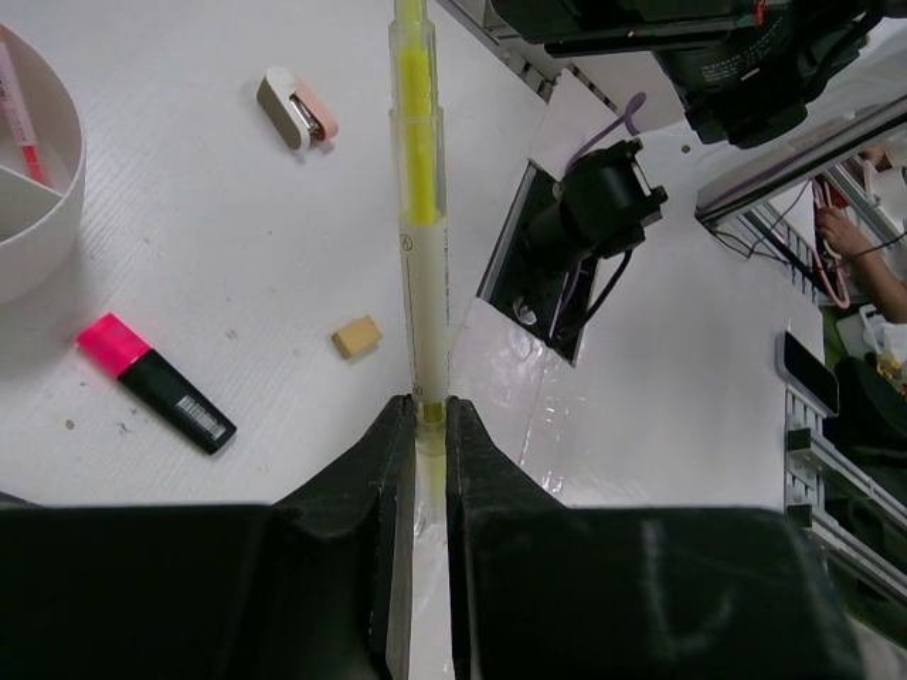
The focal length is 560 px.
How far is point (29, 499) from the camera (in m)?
0.30
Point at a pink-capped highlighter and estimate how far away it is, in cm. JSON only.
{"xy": [153, 380], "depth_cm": 33.3}
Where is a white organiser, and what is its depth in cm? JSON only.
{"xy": [40, 213], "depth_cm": 26.8}
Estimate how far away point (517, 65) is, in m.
0.69
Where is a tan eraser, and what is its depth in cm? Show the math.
Location: (357, 336)
Endpoints: (337, 347), (377, 327)
Size in pixels = √((377 - 337)² + (347 - 327)²) = 45 px
Real size ≈ 3.4 cm
Distance = focal length × real size / size in pixels = 560 × 3.4 / 45 = 42.3 cm
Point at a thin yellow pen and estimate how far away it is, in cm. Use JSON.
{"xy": [415, 213], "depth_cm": 10.3}
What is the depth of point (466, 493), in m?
0.08
